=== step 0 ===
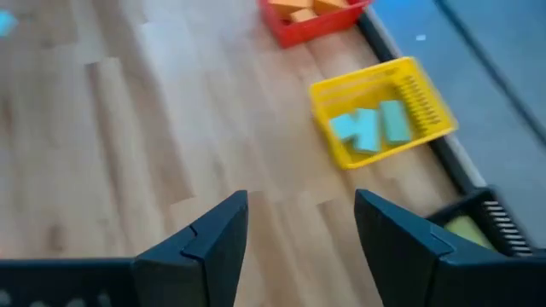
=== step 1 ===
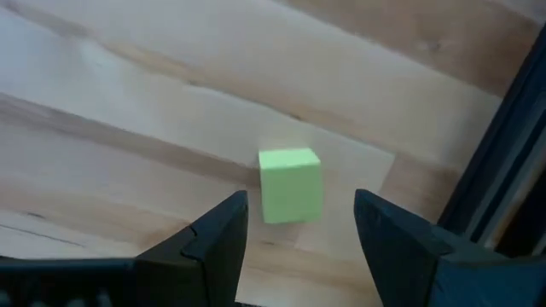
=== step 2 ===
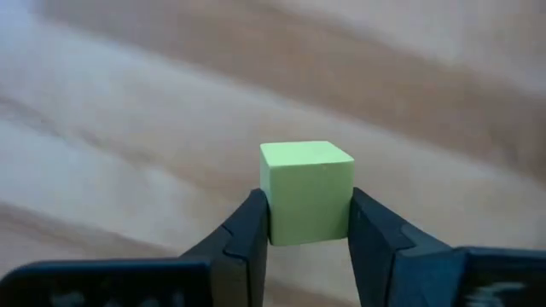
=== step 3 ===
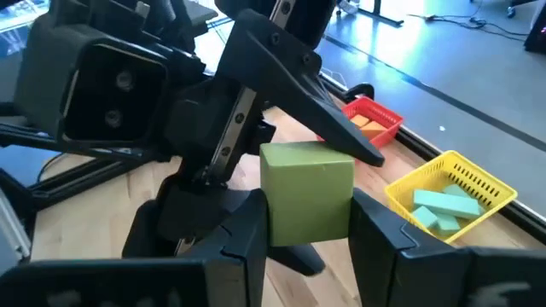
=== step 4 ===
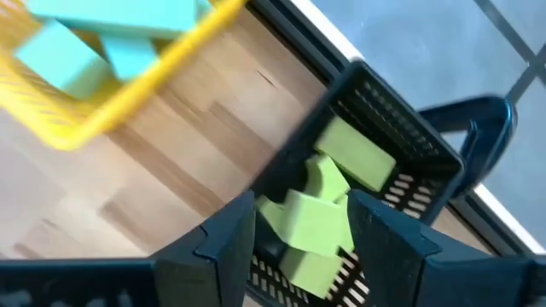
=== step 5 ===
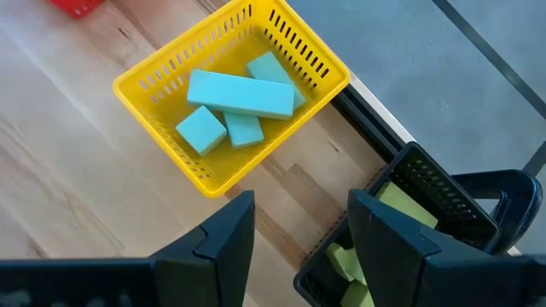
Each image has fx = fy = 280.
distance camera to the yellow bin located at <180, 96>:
25.4 cm
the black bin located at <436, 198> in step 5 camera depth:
26.0 cm
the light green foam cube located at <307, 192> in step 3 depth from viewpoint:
9.4 cm
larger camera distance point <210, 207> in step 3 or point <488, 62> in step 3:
point <488, 62> in step 3
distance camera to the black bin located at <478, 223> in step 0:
34.0 cm
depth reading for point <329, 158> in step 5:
27.8 cm
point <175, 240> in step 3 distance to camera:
14.9 cm
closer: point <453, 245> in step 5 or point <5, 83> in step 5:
point <453, 245> in step 5
